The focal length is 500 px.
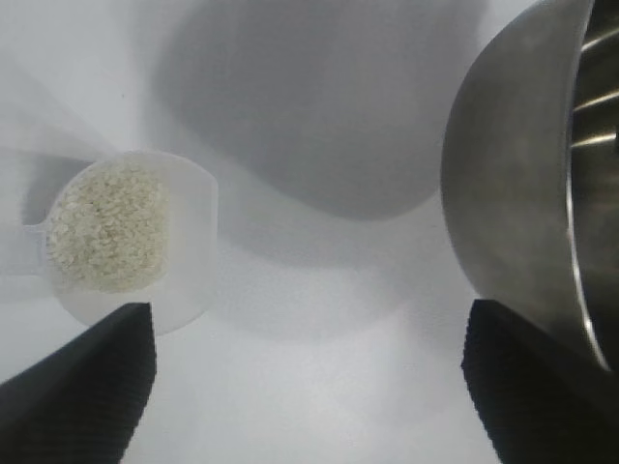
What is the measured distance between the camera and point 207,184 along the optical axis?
0.289 metres

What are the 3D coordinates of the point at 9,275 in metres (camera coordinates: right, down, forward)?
(-0.146, 0.026, 0.240)

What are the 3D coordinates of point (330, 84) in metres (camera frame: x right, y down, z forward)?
(0.010, -0.088, 0.326)

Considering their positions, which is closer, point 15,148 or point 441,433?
point 15,148

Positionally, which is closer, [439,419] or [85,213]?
[85,213]

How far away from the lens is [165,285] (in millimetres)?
280

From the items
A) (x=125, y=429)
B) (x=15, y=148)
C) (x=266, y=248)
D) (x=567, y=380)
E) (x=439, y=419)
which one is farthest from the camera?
(x=439, y=419)

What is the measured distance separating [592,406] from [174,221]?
0.234 meters

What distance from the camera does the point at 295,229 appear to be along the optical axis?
31.8 cm

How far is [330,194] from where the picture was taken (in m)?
0.331

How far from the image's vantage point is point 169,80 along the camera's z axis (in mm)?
274

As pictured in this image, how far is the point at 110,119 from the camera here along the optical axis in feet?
0.853

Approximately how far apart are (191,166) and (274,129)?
0.189 feet

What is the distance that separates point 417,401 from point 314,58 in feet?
0.857

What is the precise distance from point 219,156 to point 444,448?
289 mm

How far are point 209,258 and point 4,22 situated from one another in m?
0.152

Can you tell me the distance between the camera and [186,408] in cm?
29.2

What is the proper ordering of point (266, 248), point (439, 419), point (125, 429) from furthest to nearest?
point (439, 419) → point (266, 248) → point (125, 429)

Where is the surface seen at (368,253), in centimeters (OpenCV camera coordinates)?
(3.7, 2.4, 35.1)

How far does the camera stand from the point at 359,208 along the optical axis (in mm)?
343

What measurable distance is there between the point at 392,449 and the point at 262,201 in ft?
0.695

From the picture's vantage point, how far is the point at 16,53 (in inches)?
9.29

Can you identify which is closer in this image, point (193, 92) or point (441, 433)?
point (193, 92)
